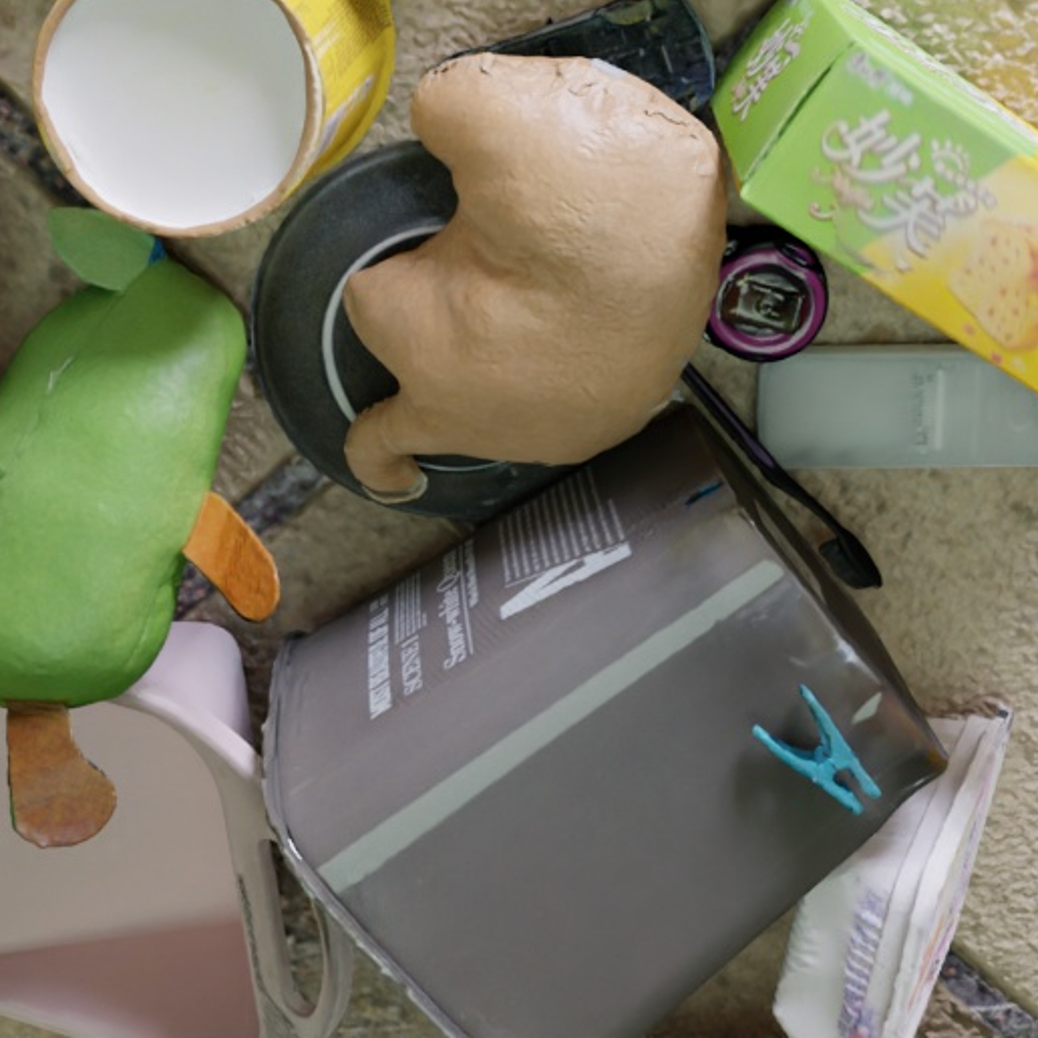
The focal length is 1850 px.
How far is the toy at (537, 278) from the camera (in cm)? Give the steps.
Edges: (535, 57), (535, 462)
Physical size ≈ 16.2 cm
Size in pixels = 462 − 57 = 405 px
Distance = focal length × physical size / size in pixels = 1850 × 16.2 / 405 = 74.0 cm
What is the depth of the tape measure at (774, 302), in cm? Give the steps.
Edges: (767, 224), (767, 363)
Physical size ≈ 5.9 cm
Size in pixels = 363 − 224 = 139 px
Distance = focal length × physical size / size in pixels = 1850 × 5.9 / 139 = 78.5 cm
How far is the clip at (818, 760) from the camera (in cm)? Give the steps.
Edges: (799, 692), (881, 794)
Physical size ≈ 4.9 cm
Size in pixels = √((881 − 799)² + (794 − 692)²) = 131 px
Distance = focal length × physical size / size in pixels = 1850 × 4.9 / 131 = 69.2 cm
